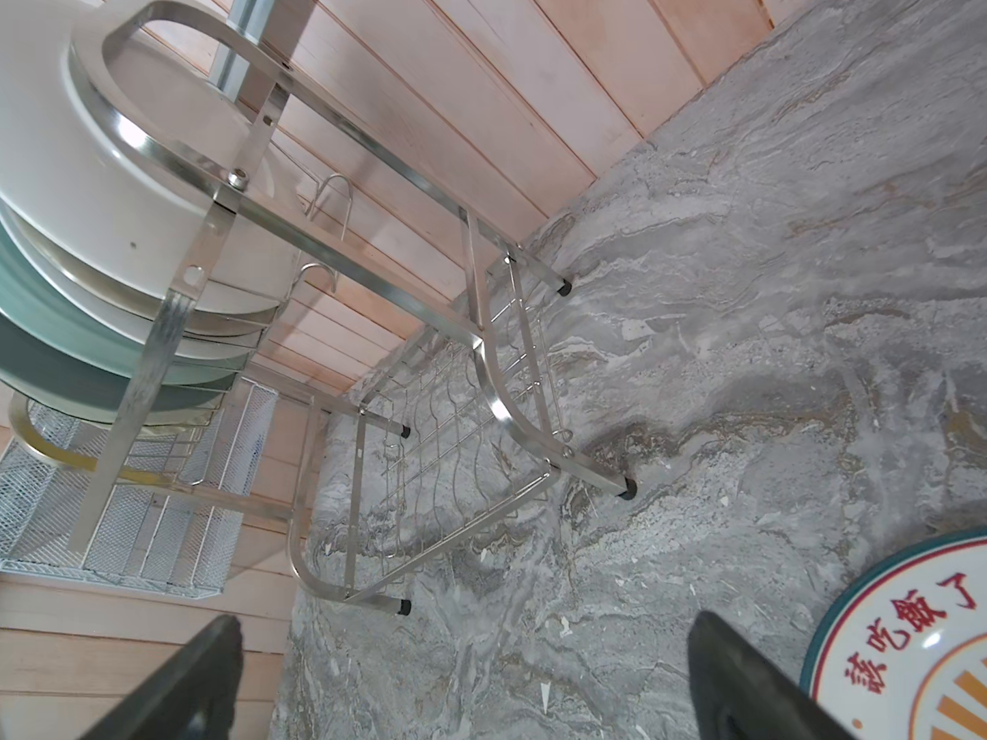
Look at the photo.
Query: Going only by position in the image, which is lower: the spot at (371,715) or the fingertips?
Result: The spot at (371,715)
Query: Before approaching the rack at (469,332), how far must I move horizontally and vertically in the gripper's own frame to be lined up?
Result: 0.3 inches right / 1.2 inches down
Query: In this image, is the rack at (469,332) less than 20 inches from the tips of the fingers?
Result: Yes
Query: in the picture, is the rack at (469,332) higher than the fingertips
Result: Yes
